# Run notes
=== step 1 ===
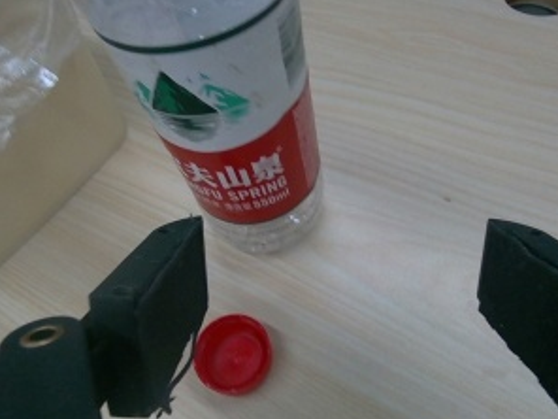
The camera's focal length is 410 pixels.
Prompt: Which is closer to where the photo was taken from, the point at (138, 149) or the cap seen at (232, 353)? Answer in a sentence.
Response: Of the point at (138, 149) and the cap seen at (232, 353), the shallower in depth is the cap seen at (232, 353).

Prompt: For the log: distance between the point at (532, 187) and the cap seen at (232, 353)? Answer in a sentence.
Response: Measured point to point, the point at (532, 187) and the cap seen at (232, 353) are 0.175m apart.

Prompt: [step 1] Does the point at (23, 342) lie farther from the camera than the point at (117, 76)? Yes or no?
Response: no

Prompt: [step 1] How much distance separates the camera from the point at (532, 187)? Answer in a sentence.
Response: The point at (532, 187) has a depth from the camera of 0.210m.

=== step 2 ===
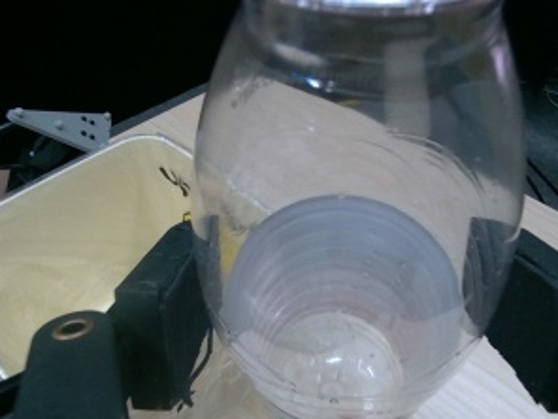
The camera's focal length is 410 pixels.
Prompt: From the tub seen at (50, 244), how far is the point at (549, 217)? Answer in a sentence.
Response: The Euclidean distance from the tub seen at (50, 244) to the point at (549, 217) measures 0.492m.

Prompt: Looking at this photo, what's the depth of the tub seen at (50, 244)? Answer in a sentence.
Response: The tub seen at (50, 244) is at a depth of 0.304m.

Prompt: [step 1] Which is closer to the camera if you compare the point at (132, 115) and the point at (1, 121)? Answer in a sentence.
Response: Depth-wise, of the point at (132, 115) and the point at (1, 121), the nearer is the point at (1, 121).

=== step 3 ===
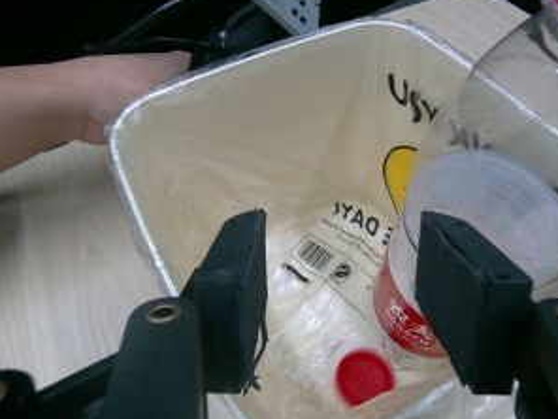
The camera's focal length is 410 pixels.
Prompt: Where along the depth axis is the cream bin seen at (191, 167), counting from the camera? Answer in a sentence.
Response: In camera coordinates, the cream bin seen at (191, 167) has a depth of 0.212m.

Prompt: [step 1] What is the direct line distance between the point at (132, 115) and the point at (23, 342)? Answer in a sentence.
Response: The direct distance between the point at (132, 115) and the point at (23, 342) works out to 0.246m.

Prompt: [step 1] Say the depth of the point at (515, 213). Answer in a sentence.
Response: The point at (515, 213) is at a depth of 0.203m.

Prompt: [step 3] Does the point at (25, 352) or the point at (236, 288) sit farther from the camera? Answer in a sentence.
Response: In terms of distance to the camera, between the point at (25, 352) and the point at (236, 288) the larger belongs to the point at (25, 352).

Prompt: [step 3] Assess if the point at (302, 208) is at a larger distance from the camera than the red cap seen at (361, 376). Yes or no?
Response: yes

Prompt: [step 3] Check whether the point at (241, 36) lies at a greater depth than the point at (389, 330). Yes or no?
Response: yes

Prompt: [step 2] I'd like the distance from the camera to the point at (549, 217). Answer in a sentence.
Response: The point at (549, 217) has a depth from the camera of 0.443m.

